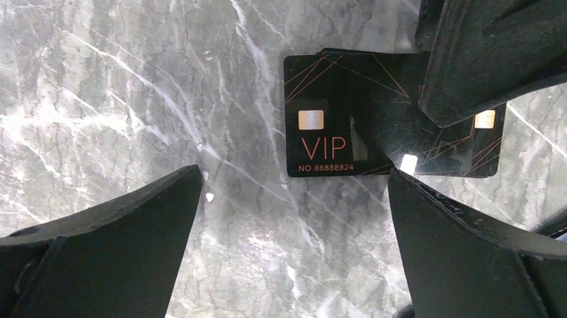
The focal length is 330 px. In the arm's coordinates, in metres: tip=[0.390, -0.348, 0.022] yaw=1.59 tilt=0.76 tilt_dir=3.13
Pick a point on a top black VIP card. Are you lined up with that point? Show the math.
Top black VIP card: pixel (358, 128)
Going straight down, the gripper lands at: (293, 173)
Gap right in the image ~ 0.029 m
Gap up in the image ~ 0.020 m
Image right, in the arm's axes = (cos(yaw), sin(yaw)) = (cos(1.59), sin(1.59)) = (-0.019, 1.000)
Image up, in the arm's axes = (-sin(yaw), cos(yaw)) = (-1.000, -0.019)
Move = gap right * image right + gap up * image up = 0.029 * (-0.019, 1.000) + 0.020 * (-1.000, -0.019) = (-0.021, 0.029) m
New position = tip + move = (0.390, -0.348) + (-0.021, 0.029) = (0.369, -0.319) m
Length of the move = sqrt((-0.021)**2 + 0.029**2) = 0.036 m
Lined up (within 0.02 m)? 0.036 >= 0.02, so no
